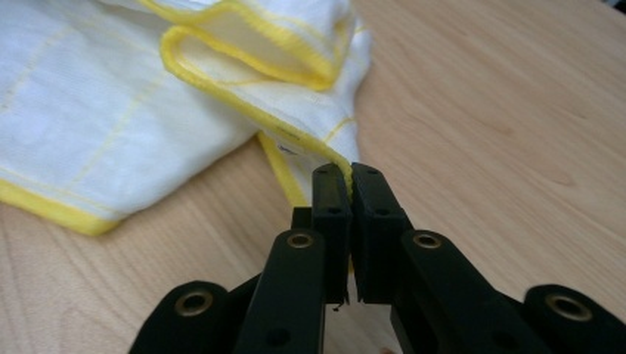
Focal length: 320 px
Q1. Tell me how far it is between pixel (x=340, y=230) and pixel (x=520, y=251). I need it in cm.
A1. 11.7 cm

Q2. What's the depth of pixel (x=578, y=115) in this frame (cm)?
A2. 21.1 cm

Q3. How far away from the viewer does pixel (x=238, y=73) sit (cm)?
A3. 15.8 cm

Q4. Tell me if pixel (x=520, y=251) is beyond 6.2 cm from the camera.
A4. yes

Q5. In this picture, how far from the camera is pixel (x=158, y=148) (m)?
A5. 0.120 m

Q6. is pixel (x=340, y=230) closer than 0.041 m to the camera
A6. no

